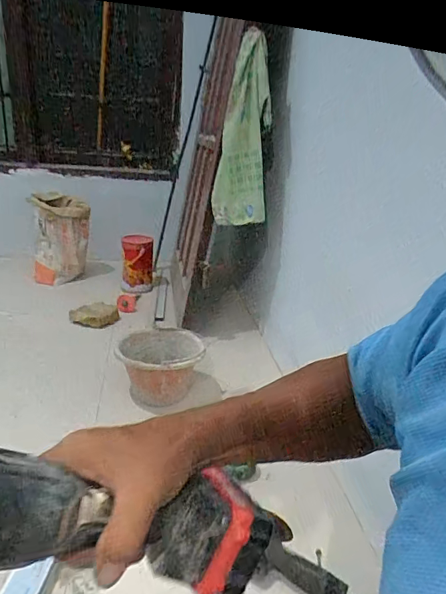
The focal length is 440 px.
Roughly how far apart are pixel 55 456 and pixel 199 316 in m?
1.310

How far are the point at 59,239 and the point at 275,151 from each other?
3.802 ft

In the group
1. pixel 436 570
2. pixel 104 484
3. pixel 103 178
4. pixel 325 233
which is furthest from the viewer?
pixel 103 178

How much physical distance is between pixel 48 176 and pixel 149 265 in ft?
2.148

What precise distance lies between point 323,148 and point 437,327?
4.082 ft

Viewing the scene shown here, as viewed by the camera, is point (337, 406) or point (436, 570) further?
point (337, 406)

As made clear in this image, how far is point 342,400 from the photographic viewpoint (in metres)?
0.437

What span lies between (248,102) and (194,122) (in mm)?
737

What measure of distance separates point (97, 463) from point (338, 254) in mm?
1489

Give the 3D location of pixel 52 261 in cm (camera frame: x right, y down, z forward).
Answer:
(-80.0, -16.4, 204.7)

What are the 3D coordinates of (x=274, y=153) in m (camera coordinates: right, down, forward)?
(0.168, -0.468, 1.419)

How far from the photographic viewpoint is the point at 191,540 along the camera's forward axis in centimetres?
33.8

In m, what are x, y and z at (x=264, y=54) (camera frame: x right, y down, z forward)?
(0.119, -0.691, 1.243)

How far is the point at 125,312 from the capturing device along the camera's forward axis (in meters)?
1.800

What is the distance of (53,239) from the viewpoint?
204.6 cm

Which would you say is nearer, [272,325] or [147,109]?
[272,325]

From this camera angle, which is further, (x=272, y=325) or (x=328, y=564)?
(x=272, y=325)

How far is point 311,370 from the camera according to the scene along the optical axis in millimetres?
456

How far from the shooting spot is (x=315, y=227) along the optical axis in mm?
1570

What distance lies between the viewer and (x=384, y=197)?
1646mm

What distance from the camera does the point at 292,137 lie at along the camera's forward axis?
1326 mm

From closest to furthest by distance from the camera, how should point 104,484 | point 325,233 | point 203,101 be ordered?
point 104,484, point 325,233, point 203,101

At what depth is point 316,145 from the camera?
54.25 inches
